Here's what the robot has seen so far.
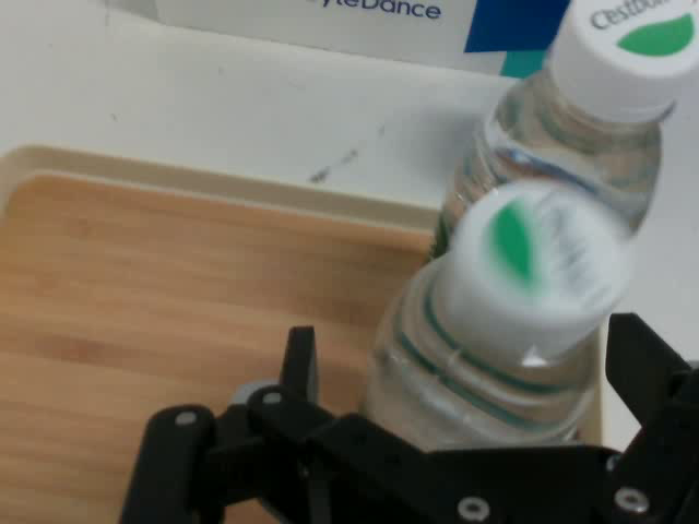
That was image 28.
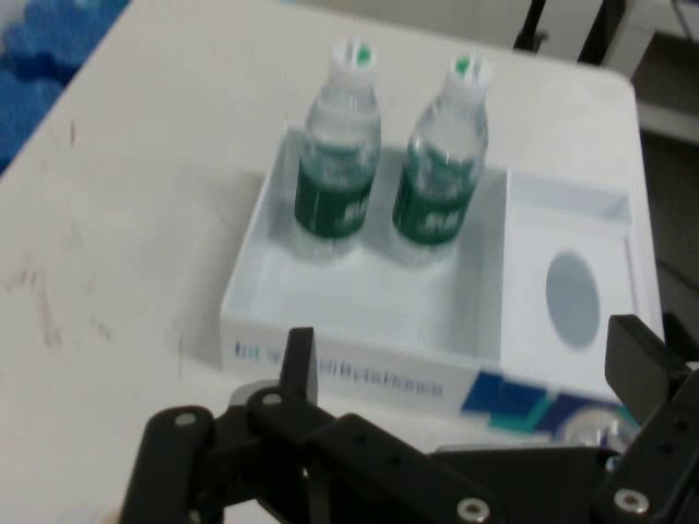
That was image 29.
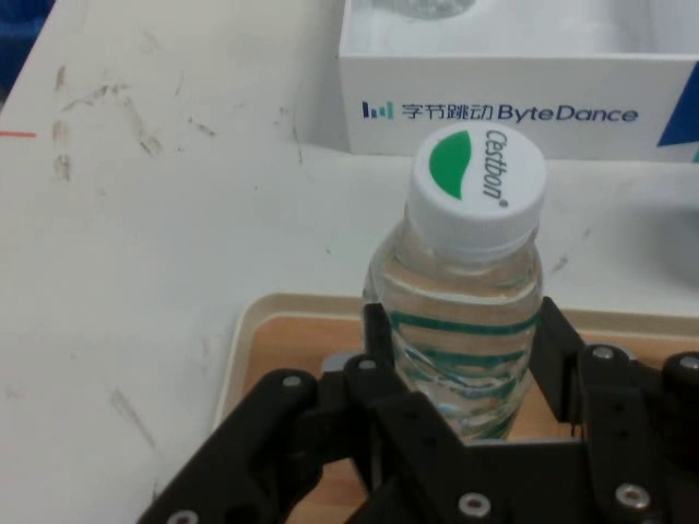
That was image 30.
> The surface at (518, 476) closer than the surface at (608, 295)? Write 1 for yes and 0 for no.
1
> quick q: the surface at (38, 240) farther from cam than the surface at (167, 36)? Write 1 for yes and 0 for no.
0
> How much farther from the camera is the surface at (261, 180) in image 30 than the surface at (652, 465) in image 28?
32.7 centimeters
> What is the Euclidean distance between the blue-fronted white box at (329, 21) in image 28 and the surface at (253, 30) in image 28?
4.9 centimeters
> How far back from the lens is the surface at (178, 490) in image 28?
10.6 centimeters
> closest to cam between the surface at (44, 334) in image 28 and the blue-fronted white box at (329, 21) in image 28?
The surface at (44, 334) in image 28
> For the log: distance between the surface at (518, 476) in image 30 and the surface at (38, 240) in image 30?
38.3 centimeters
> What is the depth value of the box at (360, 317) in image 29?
55.3 centimeters
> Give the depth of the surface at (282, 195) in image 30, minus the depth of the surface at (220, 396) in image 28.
13.2 centimeters
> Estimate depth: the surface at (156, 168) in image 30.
44.1 centimeters
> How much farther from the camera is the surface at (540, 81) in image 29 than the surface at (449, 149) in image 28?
43.3 centimeters
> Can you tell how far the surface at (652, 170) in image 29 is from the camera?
180.9 centimeters
